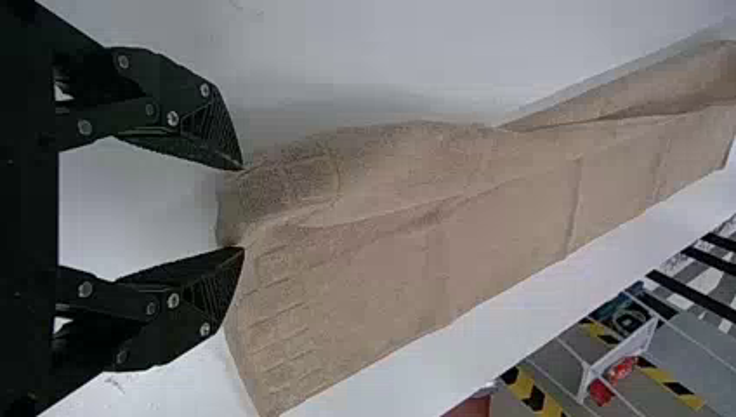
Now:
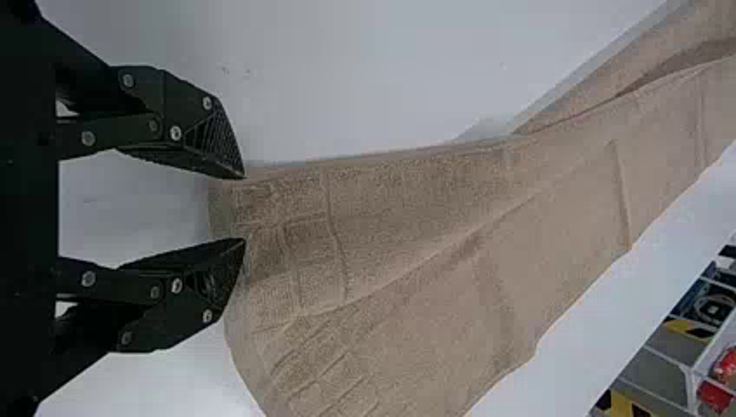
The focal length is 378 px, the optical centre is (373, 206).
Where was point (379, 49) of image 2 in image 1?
[391, 16]
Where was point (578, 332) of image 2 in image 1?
[498, 315]
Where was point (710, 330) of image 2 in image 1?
[617, 339]
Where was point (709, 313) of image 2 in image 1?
[622, 324]
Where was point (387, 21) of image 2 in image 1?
out of view
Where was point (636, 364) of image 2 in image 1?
[545, 352]
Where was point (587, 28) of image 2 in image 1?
[594, 47]
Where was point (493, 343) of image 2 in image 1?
[421, 306]
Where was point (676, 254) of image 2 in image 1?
[603, 270]
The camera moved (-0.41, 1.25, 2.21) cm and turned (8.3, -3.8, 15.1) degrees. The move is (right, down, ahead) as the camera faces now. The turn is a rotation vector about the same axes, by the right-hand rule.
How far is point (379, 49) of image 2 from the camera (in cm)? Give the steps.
Same point in image 1: (391, 16)
Lens distortion: small
Without the rotation = (391, 16) rotated by (-8.3, 3.8, -15.1) degrees = (374, 78)
Parallax in y = 78 − 49 = 29 px
Pixels from centre = 78 − 206 = -128 px
Depth = (focal length × move down − pixels from centre × move ahead) ÷ parallax = (378 × 1.25 − (-128) × 2.21) ÷ 29 = (472.5 − (-282.88)) ÷ 29 = 755.38 ÷ 29 = 26.0 cm
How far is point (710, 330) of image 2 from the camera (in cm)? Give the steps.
Same point in image 1: (617, 339)
Lens distortion: small
Without the rotation = (617, 339) rotated by (-8.3, 3.8, -15.1) degrees = (706, 331)
Parallax in x = 706 − 710 = -4 px, too small to triangulate
Depth ≈ 201.7 cm
